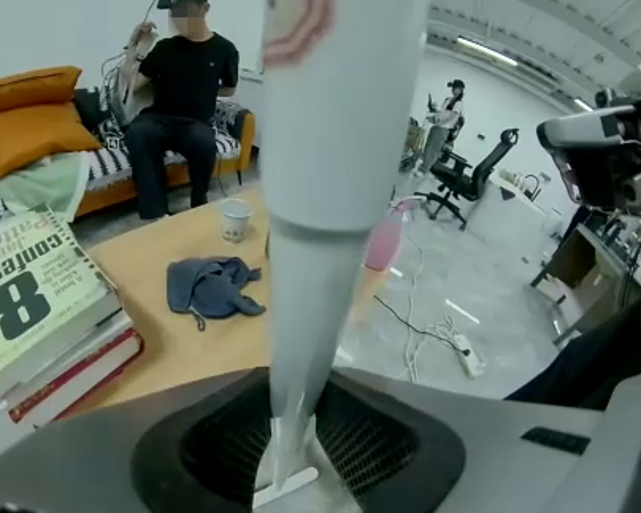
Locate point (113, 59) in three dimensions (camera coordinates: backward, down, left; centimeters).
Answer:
(-86.7, -120.3, 120.3)

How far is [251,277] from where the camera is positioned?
1.500 ft

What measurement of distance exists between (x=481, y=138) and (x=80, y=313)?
6353mm

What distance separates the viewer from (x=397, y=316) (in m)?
1.167

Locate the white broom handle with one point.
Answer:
(327, 84)

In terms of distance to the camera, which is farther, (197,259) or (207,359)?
(197,259)

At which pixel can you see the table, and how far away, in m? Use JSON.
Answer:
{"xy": [178, 339], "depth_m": 0.320}

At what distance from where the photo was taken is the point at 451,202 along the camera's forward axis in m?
2.534

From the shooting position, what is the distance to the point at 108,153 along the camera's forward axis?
2.675 ft

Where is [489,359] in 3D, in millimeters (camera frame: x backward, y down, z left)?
(-1134, 554, -927)

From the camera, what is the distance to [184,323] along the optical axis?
343 mm

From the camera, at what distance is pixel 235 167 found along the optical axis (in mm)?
1495

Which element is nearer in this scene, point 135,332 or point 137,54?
point 135,332

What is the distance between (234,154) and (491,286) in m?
2.115

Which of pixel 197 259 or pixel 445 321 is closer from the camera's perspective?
pixel 197 259

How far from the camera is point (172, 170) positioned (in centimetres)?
107.0

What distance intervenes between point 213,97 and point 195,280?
3.712ft

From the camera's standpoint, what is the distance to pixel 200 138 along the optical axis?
3.186 feet

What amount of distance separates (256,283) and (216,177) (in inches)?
59.82
